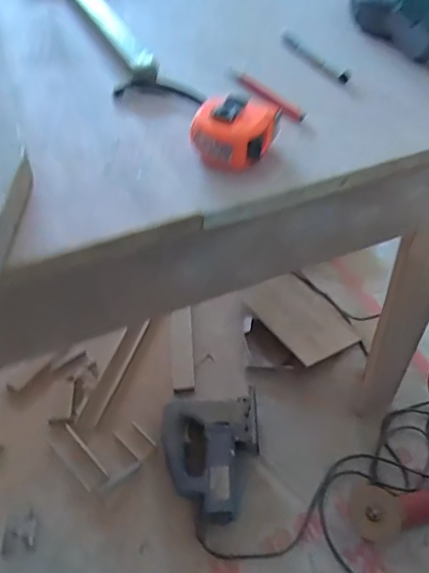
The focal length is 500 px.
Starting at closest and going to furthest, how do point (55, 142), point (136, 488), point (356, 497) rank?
point (55, 142), point (356, 497), point (136, 488)

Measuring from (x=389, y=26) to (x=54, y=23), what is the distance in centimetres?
41.1

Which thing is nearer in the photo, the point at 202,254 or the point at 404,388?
the point at 202,254

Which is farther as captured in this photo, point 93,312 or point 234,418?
point 234,418

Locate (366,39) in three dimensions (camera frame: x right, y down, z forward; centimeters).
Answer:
(17.8, -28.9, 58.3)

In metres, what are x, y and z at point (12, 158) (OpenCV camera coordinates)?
(-0.166, -0.105, 0.420)

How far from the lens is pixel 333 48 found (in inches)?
22.19

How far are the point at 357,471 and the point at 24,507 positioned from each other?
0.660 m

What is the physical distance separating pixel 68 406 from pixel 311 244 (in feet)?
2.467

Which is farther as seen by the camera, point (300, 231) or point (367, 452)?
point (367, 452)

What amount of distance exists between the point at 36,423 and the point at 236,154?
0.873 m

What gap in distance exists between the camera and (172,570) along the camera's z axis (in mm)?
916

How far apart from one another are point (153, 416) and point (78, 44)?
75.6 centimetres

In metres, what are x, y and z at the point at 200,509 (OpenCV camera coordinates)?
(-0.026, 0.421, 0.957)

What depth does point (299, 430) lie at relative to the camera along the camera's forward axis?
105.2cm

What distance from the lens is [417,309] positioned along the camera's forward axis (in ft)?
2.824

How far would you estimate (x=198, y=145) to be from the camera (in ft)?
1.431

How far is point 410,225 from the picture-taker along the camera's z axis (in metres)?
0.649

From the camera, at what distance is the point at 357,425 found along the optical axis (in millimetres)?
1069

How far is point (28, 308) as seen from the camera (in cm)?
45.6

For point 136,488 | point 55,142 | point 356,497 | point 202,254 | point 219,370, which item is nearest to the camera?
point 55,142

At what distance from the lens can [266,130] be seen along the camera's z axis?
422mm

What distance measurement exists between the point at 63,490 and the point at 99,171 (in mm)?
788
